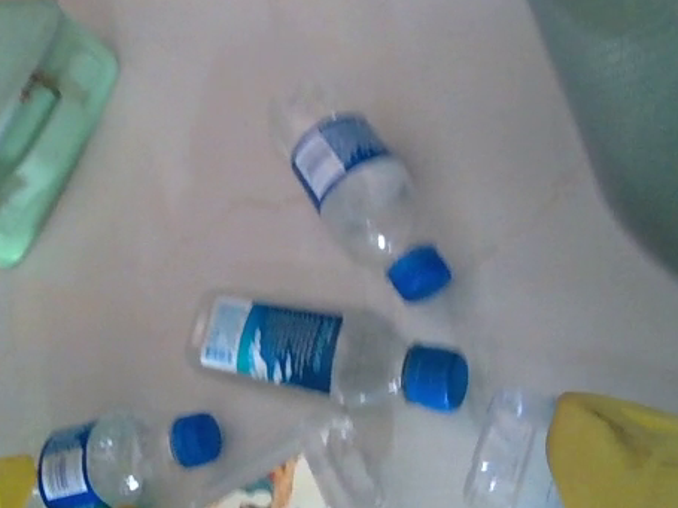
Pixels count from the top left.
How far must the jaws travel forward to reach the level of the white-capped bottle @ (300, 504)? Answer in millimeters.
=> 108 mm in the pointing direction.
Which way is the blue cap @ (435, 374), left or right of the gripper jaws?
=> The answer is right.
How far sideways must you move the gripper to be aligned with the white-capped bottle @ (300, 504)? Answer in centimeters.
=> My estimate is 2.0 cm right.
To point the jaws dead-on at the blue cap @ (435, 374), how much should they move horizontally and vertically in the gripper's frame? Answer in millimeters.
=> Go 83 mm right and 118 mm down.
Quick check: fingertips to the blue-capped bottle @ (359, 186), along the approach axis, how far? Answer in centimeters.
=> That'd be 22.6 cm.
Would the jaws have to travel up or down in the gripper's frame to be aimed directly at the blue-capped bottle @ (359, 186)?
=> Go down.
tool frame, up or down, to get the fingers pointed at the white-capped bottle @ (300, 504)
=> It's down.
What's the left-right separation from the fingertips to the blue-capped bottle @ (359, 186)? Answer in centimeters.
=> That's 5.6 cm right.
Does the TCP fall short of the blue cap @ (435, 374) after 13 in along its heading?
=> no
